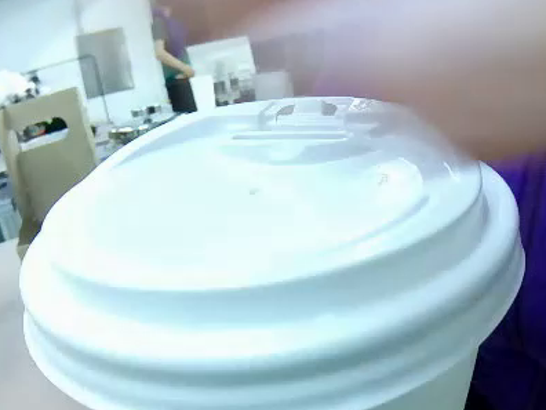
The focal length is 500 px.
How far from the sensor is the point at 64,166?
508 millimetres

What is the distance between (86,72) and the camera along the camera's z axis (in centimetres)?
569.3

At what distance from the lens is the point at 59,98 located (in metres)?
0.499

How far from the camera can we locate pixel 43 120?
1.625ft

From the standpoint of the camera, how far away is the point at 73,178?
51.4 cm

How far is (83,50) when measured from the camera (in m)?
5.632

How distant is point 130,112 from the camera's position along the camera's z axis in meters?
5.916

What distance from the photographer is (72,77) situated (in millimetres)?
5675
